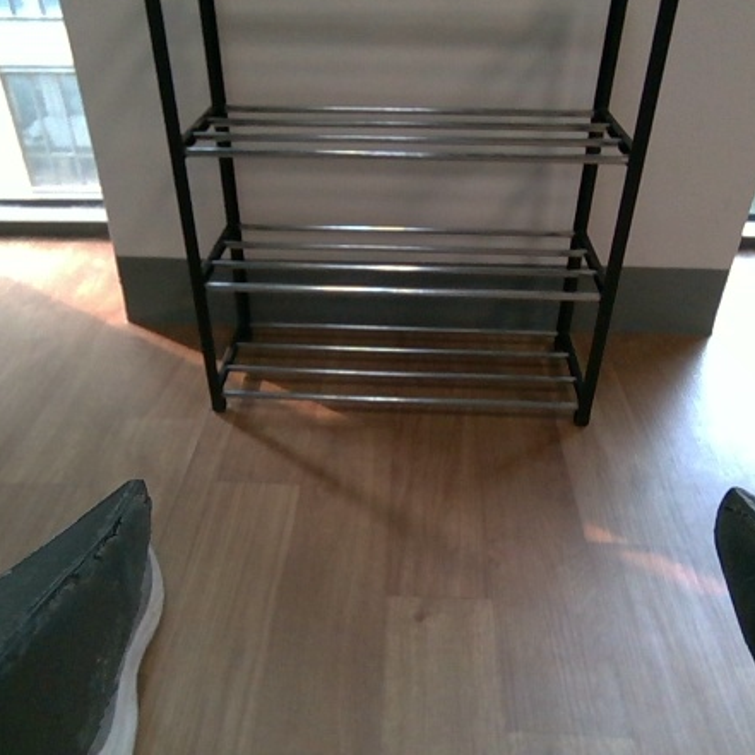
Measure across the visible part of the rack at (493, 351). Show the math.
Real span ≈ 49.7 cm
Edge pixels: (173, 178), (639, 178)
Apparent span = 639 - 173 = 466 px
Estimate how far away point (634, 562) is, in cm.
71.7
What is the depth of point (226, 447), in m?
0.860
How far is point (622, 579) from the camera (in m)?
0.700
